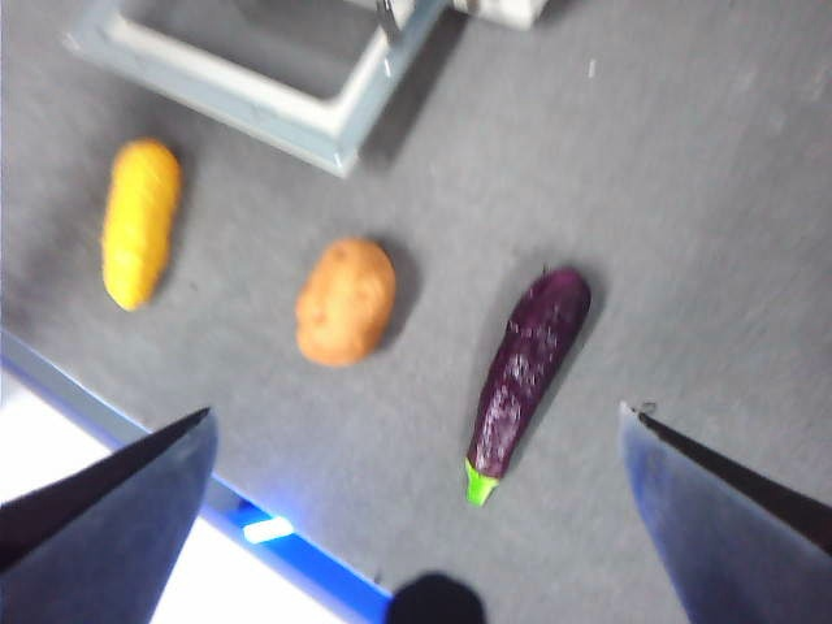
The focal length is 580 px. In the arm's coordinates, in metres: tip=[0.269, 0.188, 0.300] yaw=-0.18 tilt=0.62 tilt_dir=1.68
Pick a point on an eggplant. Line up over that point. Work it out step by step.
Eggplant: pixel (528, 367)
Going straight down, the gripper lands at: (499, 436)
Gap right in the image ≈ 0.020 m
Gap up in the image ≈ 0.043 m
Image right, in the arm's axes = (cos(yaw), sin(yaw)) = (cos(-0.18), sin(-0.18)) = (0.984, -0.179)
Image up, in the arm's axes = (-sin(yaw), cos(yaw)) = (0.179, 0.984)
Move = gap right · image right + gap up · image up = 0.020 · (0.984, -0.179) + 0.043 · (0.179, 0.984) = (0.027, 0.039) m
Goal = tip + move = (0.269, 0.188) + (0.027, 0.039) = (0.296, 0.227) m
Distance to move = √(0.027² + 0.039²) = 0.047 m
Already lined up (within 0.02 m)? 0.047 ≥ 0.02, so no
